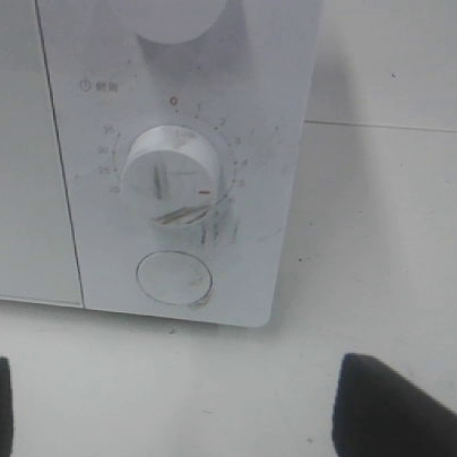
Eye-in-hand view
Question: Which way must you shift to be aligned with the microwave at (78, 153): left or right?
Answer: Left.

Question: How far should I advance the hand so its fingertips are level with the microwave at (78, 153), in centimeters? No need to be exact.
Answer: 12 cm.

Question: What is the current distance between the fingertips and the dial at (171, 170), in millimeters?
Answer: 104 mm.

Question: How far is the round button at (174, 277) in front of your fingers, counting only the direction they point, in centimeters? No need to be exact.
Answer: 14 cm.

